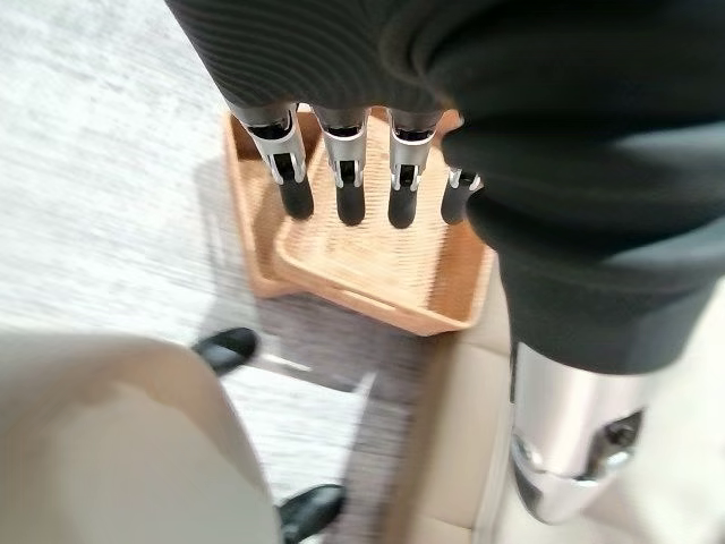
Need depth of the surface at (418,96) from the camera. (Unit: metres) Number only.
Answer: 0.080
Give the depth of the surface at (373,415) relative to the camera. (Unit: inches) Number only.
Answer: 26.6
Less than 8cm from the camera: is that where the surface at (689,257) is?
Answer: yes
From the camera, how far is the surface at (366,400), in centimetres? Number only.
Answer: 67.4
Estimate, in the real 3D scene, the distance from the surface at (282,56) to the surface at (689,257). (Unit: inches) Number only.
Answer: 3.2
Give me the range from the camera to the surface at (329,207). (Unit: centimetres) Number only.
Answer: 56.7
